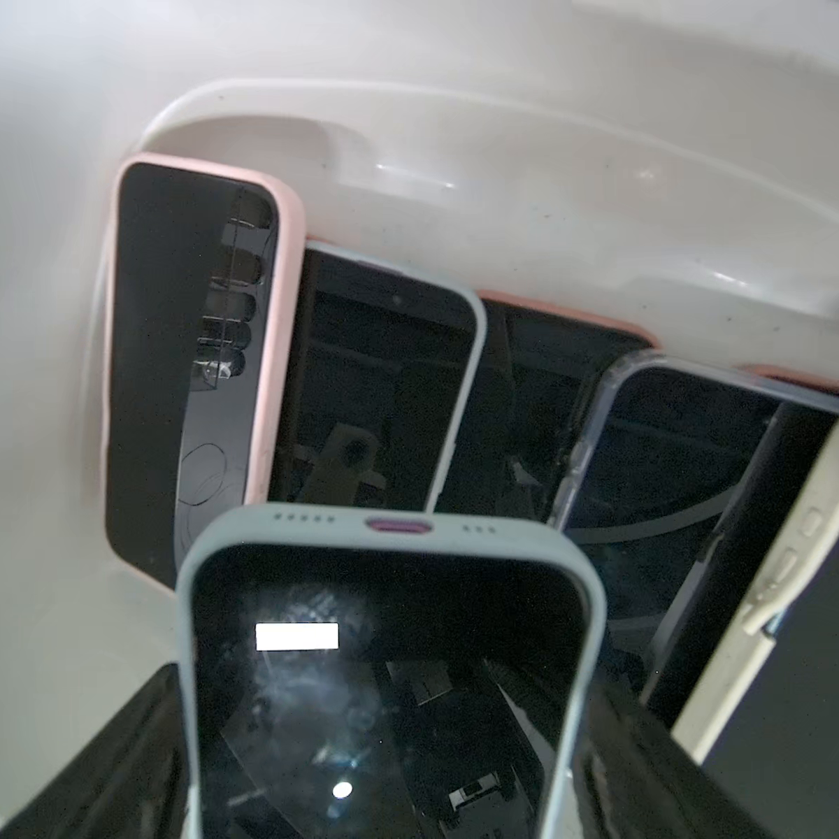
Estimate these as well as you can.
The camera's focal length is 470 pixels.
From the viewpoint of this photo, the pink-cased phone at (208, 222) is 15 cm away.
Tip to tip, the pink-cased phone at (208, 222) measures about 15 cm.
